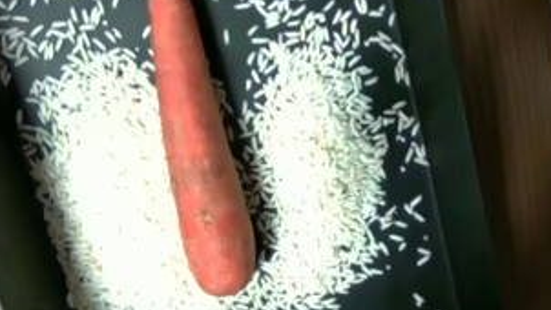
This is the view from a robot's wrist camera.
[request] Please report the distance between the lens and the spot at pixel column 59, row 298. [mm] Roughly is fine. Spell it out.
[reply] Two hundred seventy millimetres
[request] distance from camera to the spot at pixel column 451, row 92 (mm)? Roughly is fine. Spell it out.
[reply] Two hundred thirty-three millimetres
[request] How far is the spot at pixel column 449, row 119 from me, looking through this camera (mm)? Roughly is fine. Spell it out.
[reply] Two hundred forty millimetres
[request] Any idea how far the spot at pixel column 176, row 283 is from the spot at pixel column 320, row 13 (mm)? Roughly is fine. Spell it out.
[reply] One hundred thirty-five millimetres
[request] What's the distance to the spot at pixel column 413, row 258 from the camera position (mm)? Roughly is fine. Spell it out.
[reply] Two hundred seventy-four millimetres
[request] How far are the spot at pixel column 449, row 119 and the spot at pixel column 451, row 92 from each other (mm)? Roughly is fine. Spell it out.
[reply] Thirteen millimetres
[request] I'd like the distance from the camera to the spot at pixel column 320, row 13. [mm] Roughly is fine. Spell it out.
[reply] Two hundred fifty-one millimetres
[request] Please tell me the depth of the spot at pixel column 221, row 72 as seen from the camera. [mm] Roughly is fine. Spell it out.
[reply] Two hundred fifty-five millimetres
